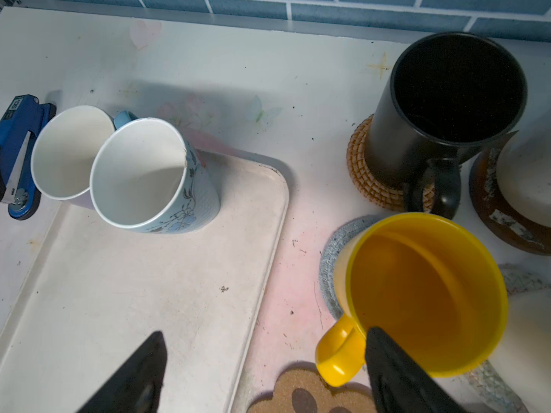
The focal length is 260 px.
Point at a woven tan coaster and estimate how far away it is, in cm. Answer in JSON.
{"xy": [386, 197], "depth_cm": 25.4}
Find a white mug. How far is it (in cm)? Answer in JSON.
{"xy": [144, 179], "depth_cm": 24.2}
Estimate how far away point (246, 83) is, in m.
0.322
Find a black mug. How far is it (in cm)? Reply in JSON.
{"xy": [474, 72], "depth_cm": 18.7}
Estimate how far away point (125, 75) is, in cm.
36.3
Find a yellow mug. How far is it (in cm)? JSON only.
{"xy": [451, 302], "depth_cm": 17.4}
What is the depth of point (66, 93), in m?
0.376
